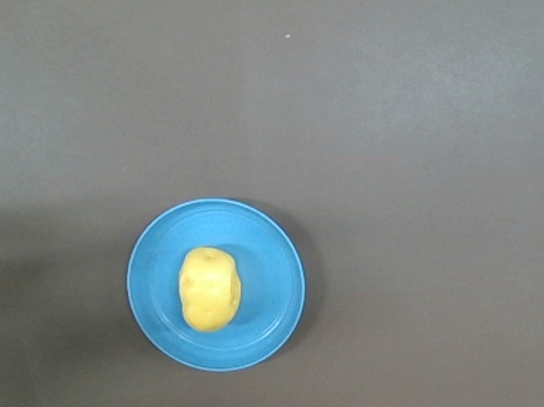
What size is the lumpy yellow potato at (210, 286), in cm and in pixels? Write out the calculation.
True size ≈ 8.9 cm
Edge pixels: (210, 248), (210, 330)
Apparent size = 330 − 248 = 82 px
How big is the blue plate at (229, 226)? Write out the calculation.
True size ≈ 19.8 cm
Edge pixels: (127, 285), (304, 285)
Apparent size = 304 − 127 = 177 px
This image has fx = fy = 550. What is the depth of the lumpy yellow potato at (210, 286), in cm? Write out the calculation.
Distance = focal length × true size / apparent size = 550 × 8.9 / 82 = 59.7 cm
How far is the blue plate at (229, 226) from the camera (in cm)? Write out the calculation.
Distance = focal length × true size / apparent size = 550 × 19.8 / 177 = 61.5 cm
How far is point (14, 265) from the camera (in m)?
0.64
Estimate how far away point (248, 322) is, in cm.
63.6
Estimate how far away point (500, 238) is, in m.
0.62
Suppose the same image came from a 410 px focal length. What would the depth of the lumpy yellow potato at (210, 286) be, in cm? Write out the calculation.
Distance = focal length × true size / apparent size = 410 × 8.9 / 82 = 44.5 cm
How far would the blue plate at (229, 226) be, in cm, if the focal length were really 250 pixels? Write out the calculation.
Distance = focal length × true size / apparent size = 250 × 19.8 / 177 = 28.0 cm
